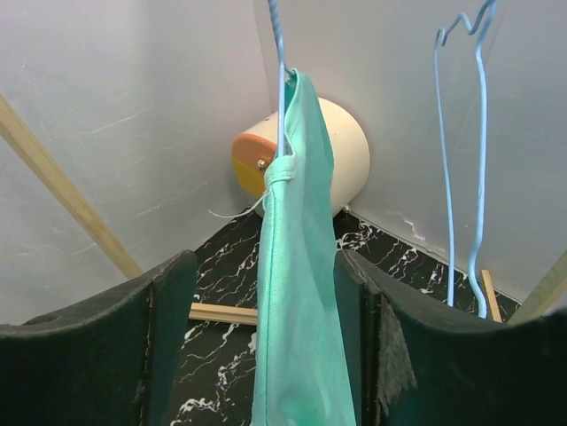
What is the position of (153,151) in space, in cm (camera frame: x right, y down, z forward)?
(-23.7, -11.8, 63.2)

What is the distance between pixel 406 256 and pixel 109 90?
606mm

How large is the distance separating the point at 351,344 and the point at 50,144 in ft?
1.816

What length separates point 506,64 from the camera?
435 millimetres

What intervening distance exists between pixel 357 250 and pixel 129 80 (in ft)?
1.704

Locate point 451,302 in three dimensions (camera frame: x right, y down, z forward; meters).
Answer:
(0.301, 0.154, 0.623)

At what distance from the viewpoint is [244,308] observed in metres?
0.619

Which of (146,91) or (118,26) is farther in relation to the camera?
(146,91)

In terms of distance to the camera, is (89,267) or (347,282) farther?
(89,267)

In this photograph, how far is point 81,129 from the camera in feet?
1.729

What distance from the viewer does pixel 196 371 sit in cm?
60.0

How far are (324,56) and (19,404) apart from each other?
656mm

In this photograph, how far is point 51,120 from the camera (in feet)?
1.617

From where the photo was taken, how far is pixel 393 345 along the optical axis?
0.256ft

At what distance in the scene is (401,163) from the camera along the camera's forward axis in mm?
642

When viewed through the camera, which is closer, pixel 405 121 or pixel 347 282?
pixel 347 282

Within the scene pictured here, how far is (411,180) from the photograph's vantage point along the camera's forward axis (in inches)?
25.56

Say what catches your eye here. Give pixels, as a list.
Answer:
- hanger (279, 53)
- t-shirt (301, 292)
